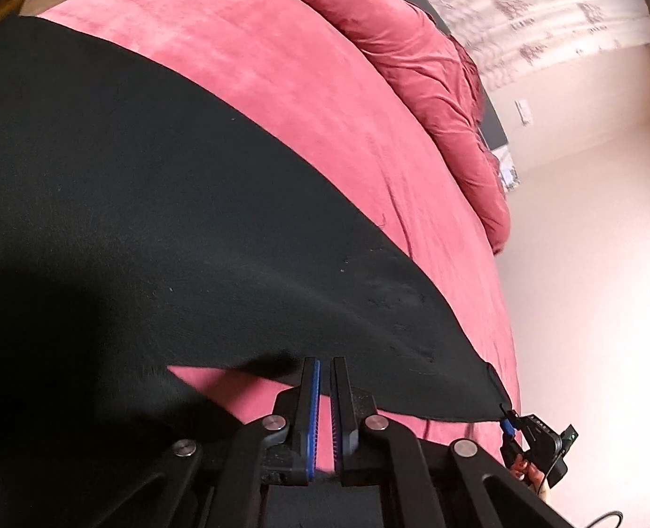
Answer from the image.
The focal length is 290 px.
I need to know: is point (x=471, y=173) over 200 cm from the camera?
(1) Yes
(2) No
2

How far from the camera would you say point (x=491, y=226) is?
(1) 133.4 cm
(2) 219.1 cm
1

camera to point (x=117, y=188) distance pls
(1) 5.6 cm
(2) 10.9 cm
2

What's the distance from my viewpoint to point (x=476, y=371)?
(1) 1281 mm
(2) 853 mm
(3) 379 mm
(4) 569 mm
3

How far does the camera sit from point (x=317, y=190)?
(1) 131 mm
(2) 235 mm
2

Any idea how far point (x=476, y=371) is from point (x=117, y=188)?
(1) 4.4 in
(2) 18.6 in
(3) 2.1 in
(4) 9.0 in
2

